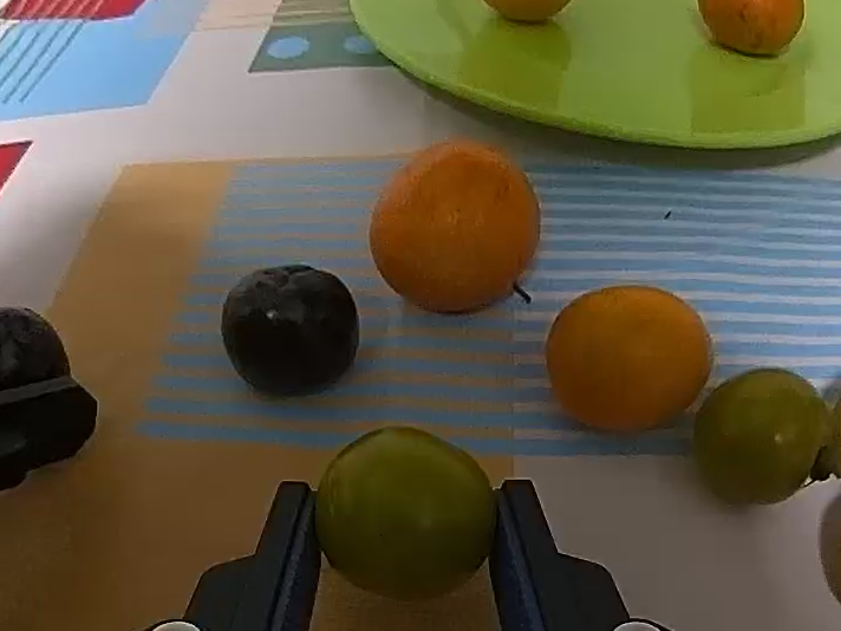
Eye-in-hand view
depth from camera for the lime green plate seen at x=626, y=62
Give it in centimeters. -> 24.6 centimeters.
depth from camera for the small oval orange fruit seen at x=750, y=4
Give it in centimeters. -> 22.6 centimeters.
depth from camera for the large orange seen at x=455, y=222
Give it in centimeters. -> 15.6 centimeters.
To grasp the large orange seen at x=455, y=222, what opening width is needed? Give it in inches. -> 1.4 inches.
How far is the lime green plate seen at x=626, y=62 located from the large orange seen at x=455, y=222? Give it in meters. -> 0.134 meters.
